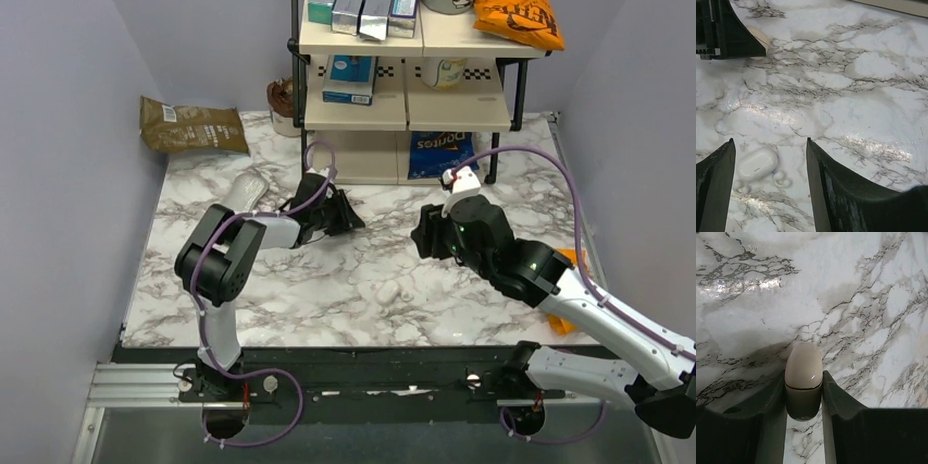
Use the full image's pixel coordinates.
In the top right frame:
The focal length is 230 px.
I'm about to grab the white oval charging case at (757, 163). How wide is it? Around 40 millimetres across.
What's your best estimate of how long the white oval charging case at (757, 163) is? close to 66 millimetres
